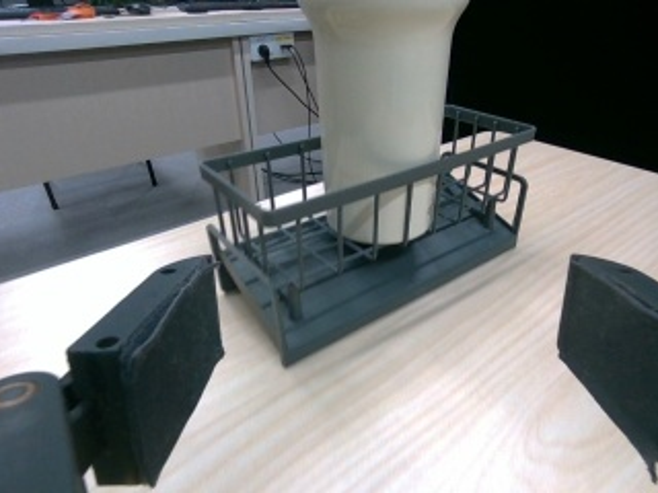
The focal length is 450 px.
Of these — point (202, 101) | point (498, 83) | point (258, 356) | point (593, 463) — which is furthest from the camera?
point (202, 101)

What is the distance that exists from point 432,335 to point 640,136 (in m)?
0.80

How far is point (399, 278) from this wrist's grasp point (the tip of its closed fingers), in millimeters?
232

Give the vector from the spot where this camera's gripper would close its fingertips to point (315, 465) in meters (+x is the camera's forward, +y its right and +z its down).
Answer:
(0.112, -0.023, 0.104)

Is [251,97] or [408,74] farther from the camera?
[251,97]

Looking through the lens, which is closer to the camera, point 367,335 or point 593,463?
point 593,463

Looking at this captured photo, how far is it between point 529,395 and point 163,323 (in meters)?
0.24

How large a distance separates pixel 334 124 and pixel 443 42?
8.3cm

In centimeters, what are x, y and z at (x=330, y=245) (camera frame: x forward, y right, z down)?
(36.7, 0.1, -0.1)

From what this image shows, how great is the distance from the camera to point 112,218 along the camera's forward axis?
82.68 inches

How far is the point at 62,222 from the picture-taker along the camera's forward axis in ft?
6.83

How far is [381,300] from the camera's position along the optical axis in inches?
12.47

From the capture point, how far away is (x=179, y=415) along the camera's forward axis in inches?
3.25

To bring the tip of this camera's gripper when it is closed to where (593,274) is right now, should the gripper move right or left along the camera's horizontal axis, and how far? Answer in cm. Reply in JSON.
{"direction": "right", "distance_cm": 3.5}

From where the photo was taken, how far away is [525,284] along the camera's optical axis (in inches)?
13.90

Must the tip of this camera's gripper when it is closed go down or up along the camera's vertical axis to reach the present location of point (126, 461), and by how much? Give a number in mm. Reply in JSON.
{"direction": "down", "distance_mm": 27}

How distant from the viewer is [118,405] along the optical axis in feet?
0.22

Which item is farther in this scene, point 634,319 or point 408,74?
point 408,74

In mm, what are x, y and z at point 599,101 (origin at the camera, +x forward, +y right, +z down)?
(872, 551, -295)

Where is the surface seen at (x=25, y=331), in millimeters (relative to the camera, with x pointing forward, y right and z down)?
(332, -220, 62)

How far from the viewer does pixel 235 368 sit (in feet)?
0.94

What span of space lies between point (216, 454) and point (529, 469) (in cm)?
15.8

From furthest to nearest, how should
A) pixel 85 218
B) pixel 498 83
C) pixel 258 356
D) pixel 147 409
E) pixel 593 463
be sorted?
pixel 85 218, pixel 498 83, pixel 258 356, pixel 593 463, pixel 147 409

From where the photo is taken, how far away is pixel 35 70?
118.5 centimetres

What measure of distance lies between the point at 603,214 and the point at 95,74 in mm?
1316

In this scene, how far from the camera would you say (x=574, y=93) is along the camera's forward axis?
0.90 metres

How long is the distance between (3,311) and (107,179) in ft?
8.09
